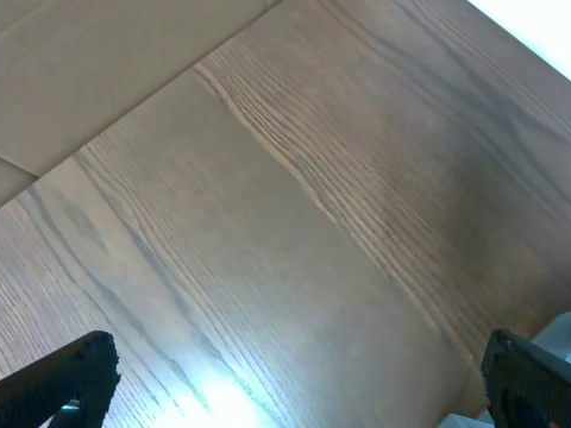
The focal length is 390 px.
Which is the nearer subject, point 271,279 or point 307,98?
point 271,279

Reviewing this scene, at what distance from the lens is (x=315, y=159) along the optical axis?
1.545 ft

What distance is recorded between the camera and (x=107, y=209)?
0.467 metres

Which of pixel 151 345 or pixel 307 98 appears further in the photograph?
pixel 307 98

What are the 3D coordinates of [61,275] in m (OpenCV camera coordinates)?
(-0.259, 0.071, 0.448)

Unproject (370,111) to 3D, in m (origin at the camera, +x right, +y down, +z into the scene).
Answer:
(0.107, -0.130, 0.486)

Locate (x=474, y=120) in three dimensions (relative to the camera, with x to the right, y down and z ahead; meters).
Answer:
(0.234, -0.116, 0.474)

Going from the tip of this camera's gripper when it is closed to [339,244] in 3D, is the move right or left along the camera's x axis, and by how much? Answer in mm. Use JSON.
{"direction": "right", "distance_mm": 61}

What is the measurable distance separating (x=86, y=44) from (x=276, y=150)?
0.236 metres

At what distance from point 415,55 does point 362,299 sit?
1.068 feet

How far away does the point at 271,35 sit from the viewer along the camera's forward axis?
0.526m

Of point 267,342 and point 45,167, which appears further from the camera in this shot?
point 45,167

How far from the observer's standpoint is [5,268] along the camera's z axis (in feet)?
1.488

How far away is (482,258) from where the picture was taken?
42.7 centimetres

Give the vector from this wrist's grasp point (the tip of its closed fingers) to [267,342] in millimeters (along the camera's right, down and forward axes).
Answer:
(-20, 105, 320)

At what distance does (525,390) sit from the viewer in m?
0.079

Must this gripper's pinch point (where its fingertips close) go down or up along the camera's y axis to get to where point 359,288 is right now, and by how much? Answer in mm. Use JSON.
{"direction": "down", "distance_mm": 48}

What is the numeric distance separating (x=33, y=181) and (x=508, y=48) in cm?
63.4

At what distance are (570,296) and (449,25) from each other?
37.0cm

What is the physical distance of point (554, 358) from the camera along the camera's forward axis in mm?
75

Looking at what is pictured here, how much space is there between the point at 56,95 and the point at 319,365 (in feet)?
1.366

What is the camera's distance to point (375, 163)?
0.466 meters

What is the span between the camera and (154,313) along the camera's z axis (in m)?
0.430

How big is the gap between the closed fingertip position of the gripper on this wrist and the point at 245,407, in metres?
0.348

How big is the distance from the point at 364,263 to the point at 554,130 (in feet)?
0.954
